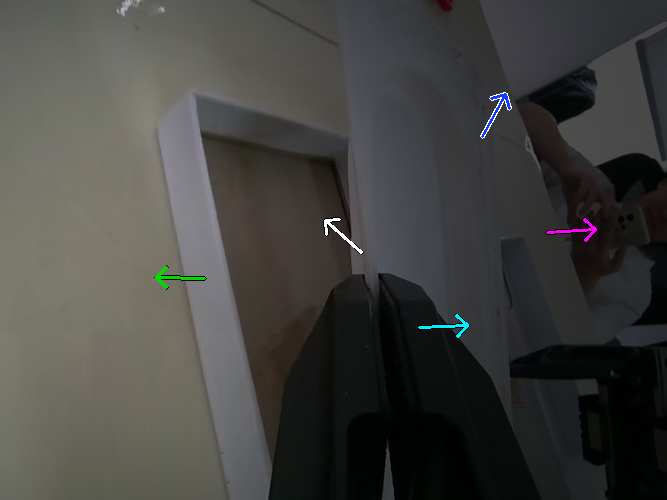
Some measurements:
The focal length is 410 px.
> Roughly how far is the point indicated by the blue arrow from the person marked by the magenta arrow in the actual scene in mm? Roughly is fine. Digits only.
391
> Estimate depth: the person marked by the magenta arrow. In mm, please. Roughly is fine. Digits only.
810
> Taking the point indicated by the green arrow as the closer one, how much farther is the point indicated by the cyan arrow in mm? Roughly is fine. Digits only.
53
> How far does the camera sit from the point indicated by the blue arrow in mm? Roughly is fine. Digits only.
600
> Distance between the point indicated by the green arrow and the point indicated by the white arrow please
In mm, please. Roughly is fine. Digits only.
87
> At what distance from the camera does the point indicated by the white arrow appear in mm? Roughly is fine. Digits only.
189
